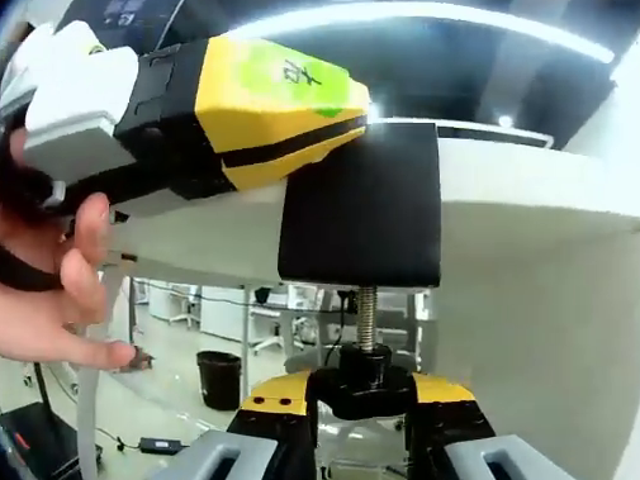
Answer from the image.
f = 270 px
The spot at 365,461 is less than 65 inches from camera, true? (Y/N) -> Y
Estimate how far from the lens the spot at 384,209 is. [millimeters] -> 75 millimeters
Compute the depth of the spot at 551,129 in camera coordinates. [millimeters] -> 2315 millimeters
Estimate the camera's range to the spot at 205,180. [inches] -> 3.0 inches
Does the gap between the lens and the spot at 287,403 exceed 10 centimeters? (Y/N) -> N
